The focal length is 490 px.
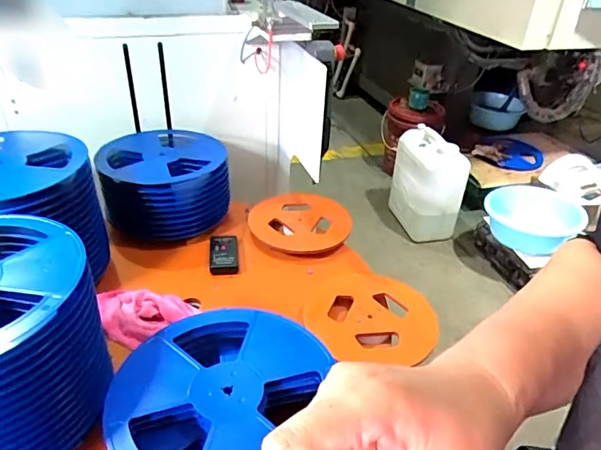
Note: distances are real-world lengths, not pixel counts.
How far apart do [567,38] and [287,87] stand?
106.9 centimetres

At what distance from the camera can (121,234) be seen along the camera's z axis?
118.8cm

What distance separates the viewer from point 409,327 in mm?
973

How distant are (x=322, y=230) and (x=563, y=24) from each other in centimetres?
115.6

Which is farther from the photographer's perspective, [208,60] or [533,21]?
[533,21]

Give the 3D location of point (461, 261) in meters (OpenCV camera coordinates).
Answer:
(0.637, 0.146, 1.917)

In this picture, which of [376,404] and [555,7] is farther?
[555,7]

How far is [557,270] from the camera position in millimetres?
332

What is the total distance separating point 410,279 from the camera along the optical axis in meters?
1.762

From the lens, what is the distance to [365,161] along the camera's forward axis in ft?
8.257

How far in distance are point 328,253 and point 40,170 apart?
64.9 centimetres

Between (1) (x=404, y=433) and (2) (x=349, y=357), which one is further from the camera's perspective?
(2) (x=349, y=357)

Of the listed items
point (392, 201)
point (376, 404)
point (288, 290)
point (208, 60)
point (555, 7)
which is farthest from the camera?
point (392, 201)

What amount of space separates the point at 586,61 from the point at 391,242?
43.52 inches

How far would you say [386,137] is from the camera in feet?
7.366

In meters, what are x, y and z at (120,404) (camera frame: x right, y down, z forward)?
(-0.243, 0.243, 0.656)

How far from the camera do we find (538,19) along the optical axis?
5.318 ft

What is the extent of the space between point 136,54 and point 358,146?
1491 millimetres

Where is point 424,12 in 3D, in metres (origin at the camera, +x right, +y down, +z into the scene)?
(0.527, -0.906, 2.063)

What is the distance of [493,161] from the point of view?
7.076ft

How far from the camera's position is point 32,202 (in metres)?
0.871

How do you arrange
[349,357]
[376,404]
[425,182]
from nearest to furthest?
1. [376,404]
2. [349,357]
3. [425,182]

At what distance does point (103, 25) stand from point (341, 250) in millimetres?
814
